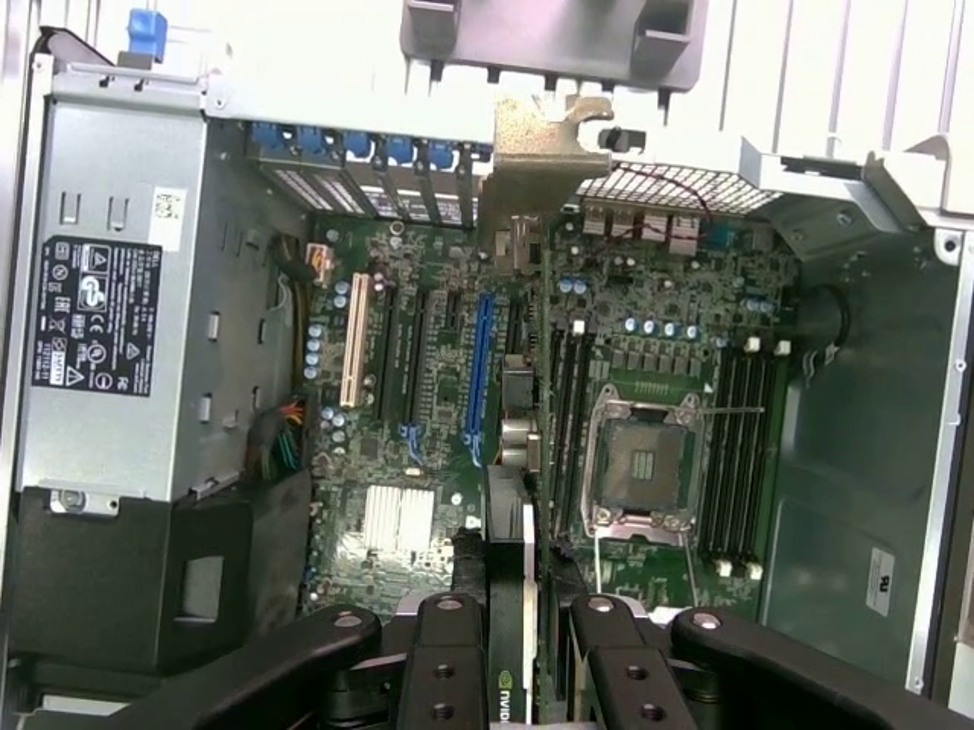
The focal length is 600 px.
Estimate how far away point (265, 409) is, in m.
0.354
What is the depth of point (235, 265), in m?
0.295
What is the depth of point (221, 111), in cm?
24.5
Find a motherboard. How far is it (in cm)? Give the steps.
Pixel: (641, 330)
Opposite edges: (321, 413), (781, 413)
Size in pixels = 781 - 321 = 460 px
Actual size ≈ 30.6 cm
Depth = focal length · actual size / size in pixels = 600 · 30.6 / 460 = 39.9 cm
